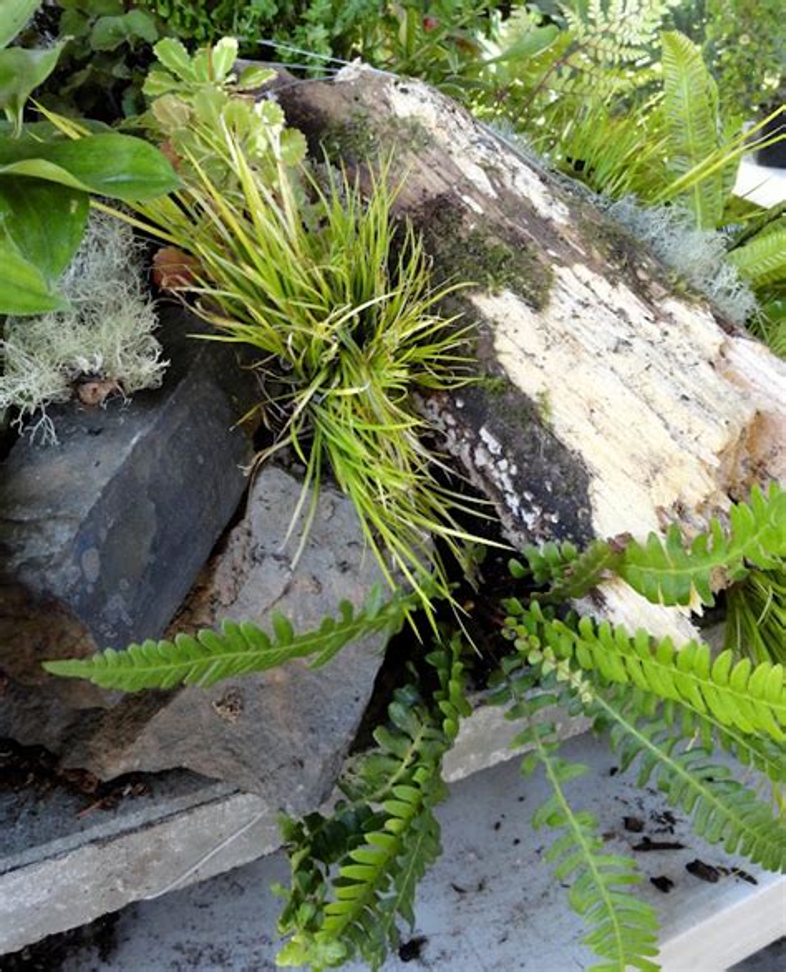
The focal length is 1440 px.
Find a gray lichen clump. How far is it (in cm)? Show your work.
Position in the image: (687, 254)
Opposite edges: (599, 199), (755, 309)
Apparent span = sqrt((755 - 599)**2 + (309 - 199)**2) = 191 px
Actual span ~ 9.2 cm
Distance from the camera = focal length * actual span / apparent span = 1440 * 9.2 / 191 = 69.4 cm
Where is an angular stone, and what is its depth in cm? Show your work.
Position in the image: (276, 702)
Opposite edges: (203, 772), (345, 500)
Apparent span = sqrt((345 - 203)**2 + (772 - 500)**2) = 307 px
Actual span ~ 12.3 cm
Distance from the camera = focal length * actual span / apparent span = 1440 * 12.3 / 307 = 57.7 cm
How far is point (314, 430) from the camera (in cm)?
61.8
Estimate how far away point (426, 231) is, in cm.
62.8
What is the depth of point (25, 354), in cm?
56.3
